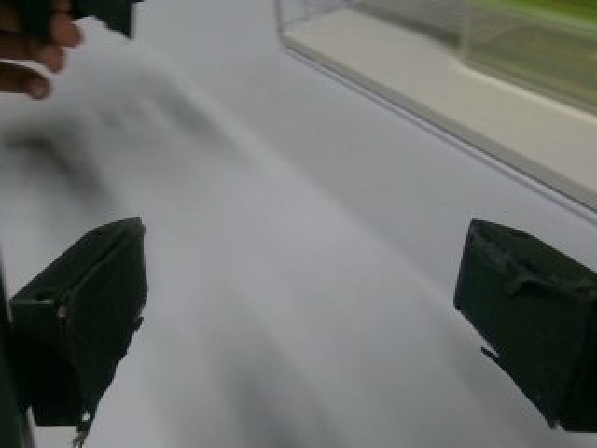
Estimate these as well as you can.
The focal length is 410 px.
**how much farther is the point at (517, 135) compared to the point at (237, 383)**
74 millimetres

**how much farther is the point at (79, 56) compared to the point at (17, 111)**
65 millimetres

**how much farther is the point at (284, 316) compared to the point at (530, 308)**
101 millimetres

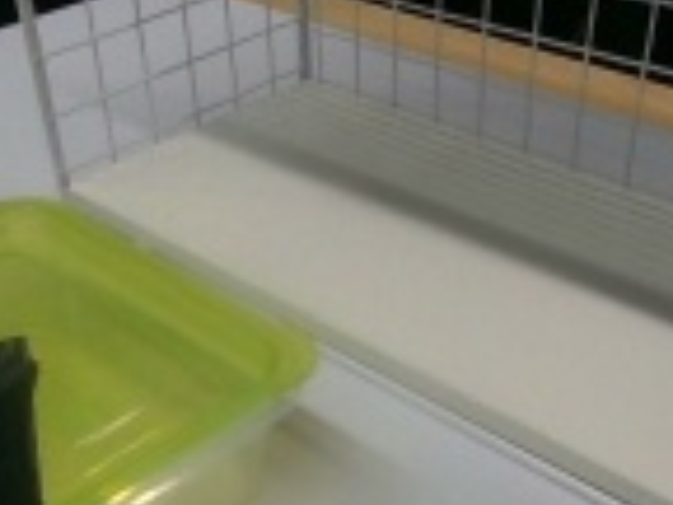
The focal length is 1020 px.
**how much farther is the point at (451, 91) compared to the point at (7, 236)**
189 millimetres

**how much farther is the point at (184, 128) compared to the point at (203, 343)**
197 millimetres

**how much farther is the point at (16, 180) compared to the point at (647, 418)**
177 millimetres

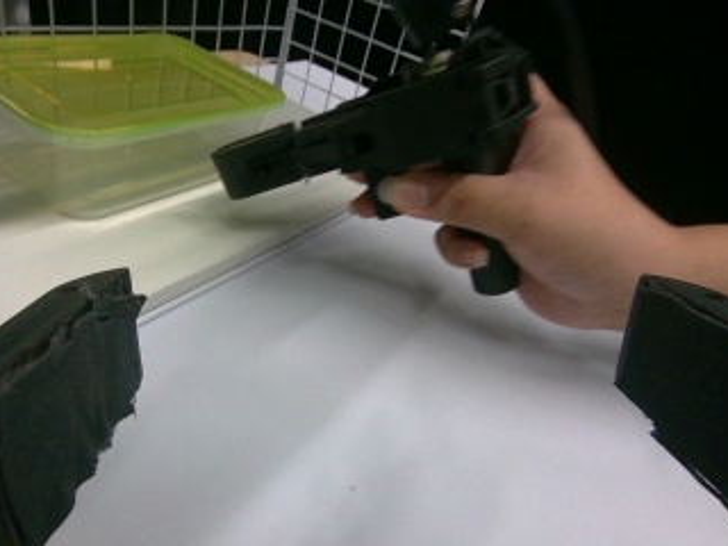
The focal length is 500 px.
**how much farther is the point at (285, 128) compared to the point at (28, 321)**
154 millimetres

**how much farther is the point at (553, 349) compared to the point at (476, 221)**
71 millimetres

